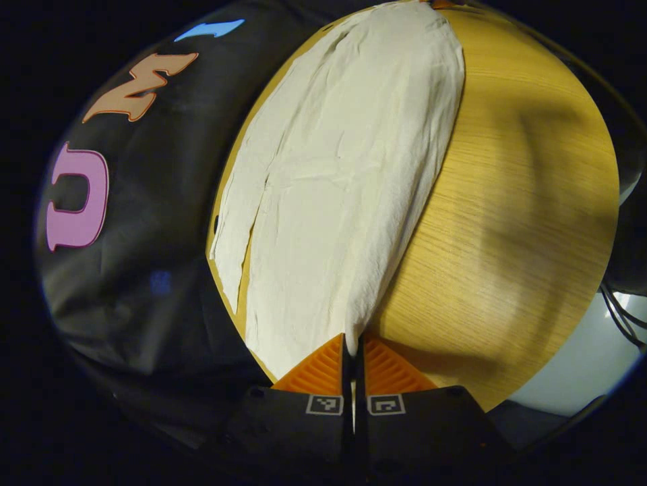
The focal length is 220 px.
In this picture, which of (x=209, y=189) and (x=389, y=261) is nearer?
(x=389, y=261)

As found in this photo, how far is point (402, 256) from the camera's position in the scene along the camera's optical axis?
0.113 metres

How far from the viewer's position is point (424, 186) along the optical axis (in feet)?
0.328

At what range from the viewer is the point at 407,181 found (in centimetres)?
10.2

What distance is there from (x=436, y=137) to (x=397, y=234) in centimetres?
6.6

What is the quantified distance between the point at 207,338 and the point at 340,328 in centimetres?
72.3

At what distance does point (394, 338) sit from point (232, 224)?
356 mm

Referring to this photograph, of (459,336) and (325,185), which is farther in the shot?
(325,185)

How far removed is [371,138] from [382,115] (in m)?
0.023

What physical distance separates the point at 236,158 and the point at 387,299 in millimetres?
475

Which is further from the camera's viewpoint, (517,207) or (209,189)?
(209,189)

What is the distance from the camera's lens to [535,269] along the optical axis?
57 mm

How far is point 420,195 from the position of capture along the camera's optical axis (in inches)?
4.00

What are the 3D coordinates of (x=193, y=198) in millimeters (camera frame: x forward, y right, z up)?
(561, -403, 151)

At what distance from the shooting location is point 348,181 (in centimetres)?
14.7

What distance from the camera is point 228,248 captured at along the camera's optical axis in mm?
394

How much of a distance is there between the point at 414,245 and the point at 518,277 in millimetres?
58

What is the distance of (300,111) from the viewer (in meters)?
0.226

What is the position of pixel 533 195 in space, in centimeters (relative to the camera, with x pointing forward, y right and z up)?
(5.8, 8.9, 2.5)

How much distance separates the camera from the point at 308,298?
0.569 ft

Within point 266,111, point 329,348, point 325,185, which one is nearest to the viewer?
point 329,348

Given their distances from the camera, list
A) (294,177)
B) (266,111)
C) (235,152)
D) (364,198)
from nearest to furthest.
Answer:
(364,198) → (294,177) → (266,111) → (235,152)

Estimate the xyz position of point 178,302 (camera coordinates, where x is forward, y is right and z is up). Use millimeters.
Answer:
(565, -483, -209)
